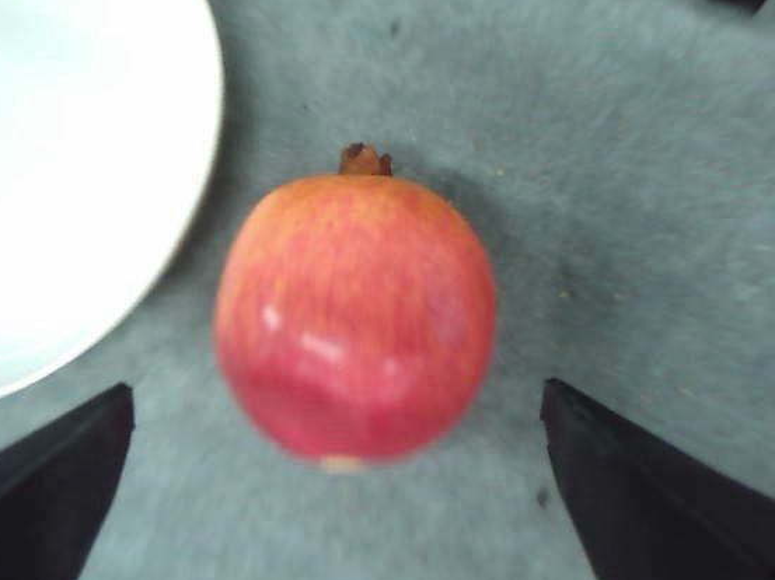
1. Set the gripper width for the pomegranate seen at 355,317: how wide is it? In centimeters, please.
I'd estimate 7.3cm.
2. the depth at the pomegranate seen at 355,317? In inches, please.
Close to 5.6in.
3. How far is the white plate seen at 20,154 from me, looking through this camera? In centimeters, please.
24.8cm, roughly.
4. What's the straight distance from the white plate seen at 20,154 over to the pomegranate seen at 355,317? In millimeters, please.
They're about 173mm apart.
